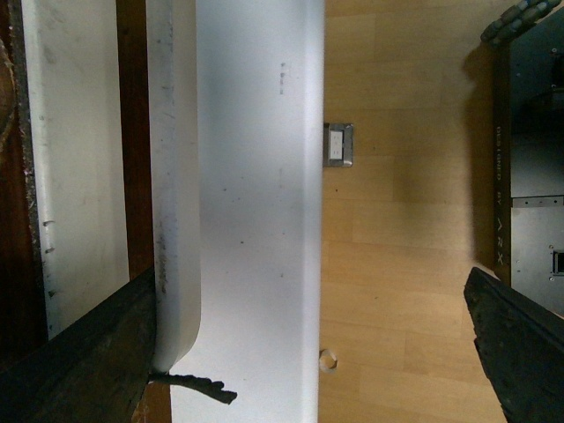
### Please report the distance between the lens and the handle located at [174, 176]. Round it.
Close to 8 centimeters.

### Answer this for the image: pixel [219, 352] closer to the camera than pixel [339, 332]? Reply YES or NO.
YES

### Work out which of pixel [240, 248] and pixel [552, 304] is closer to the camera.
Looks like pixel [240, 248].

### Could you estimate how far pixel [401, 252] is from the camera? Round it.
95 centimeters, roughly.

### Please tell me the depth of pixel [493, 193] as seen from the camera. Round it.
Approximately 87 centimeters.

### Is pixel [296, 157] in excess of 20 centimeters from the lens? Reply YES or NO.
YES

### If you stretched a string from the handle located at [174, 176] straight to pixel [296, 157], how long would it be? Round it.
Roughly 17 centimeters in a straight line.

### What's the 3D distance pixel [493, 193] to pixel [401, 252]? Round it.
It comes to 27 centimeters.

